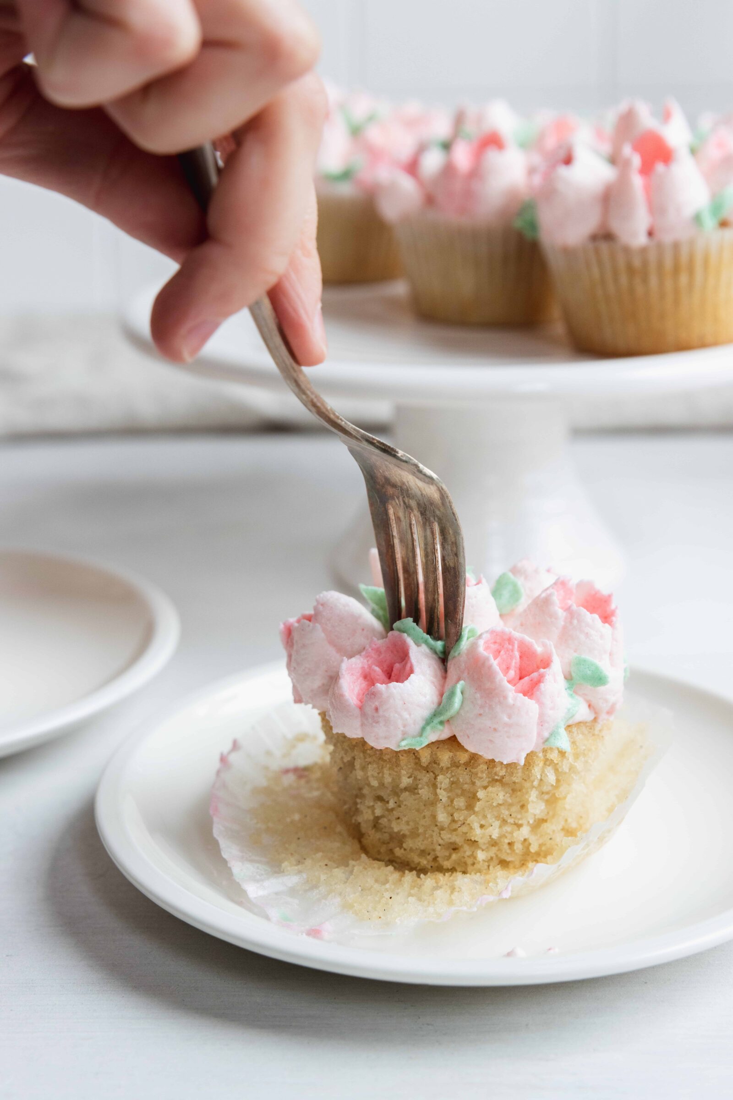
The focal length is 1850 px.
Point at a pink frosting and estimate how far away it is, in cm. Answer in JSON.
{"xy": [486, 668], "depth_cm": 39.8}
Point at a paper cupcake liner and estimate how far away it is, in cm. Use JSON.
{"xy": [323, 848], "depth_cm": 42.5}
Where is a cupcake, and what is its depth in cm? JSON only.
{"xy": [473, 724], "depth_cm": 39.9}
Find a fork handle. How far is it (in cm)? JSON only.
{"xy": [268, 319], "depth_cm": 39.0}
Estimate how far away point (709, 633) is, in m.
0.597
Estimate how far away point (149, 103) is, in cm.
32.8
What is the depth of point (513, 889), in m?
0.402
